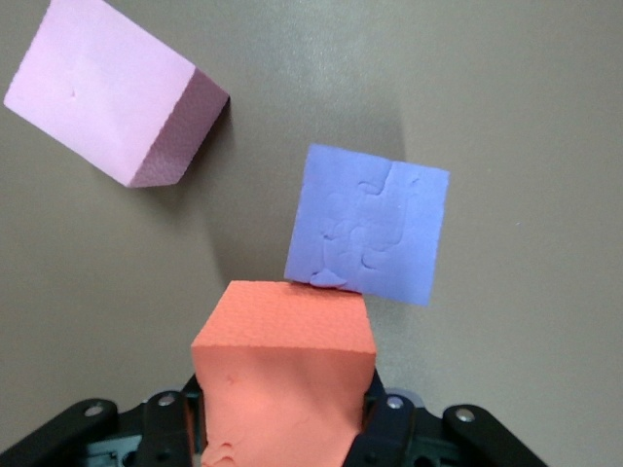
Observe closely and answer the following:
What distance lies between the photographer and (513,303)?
23.0 cm

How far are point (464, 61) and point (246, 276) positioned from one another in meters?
0.18

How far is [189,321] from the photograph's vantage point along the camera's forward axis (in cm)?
23.5

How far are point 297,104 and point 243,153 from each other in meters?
0.04

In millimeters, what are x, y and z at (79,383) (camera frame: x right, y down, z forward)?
(-153, 95, 243)

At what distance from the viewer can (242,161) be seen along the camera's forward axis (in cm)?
21.9

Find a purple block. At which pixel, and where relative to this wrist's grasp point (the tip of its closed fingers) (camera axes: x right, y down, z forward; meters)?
[370, 222], offset (0.033, -0.069, -0.008)

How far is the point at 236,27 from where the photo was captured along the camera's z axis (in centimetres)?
20.7

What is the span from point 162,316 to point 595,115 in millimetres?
282

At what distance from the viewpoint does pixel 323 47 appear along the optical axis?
0.21 meters

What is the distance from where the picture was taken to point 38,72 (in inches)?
6.13

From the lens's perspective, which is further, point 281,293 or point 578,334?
point 578,334

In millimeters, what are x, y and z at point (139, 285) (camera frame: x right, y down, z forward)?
(-108, 30, 232)

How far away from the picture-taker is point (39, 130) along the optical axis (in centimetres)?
21.8

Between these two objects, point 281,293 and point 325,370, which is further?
point 281,293

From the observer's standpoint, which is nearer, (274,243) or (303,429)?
(303,429)

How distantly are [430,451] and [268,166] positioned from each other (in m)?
0.16

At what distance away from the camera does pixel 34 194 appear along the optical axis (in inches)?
8.80

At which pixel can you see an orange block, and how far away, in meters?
(285, 363), 0.117 meters
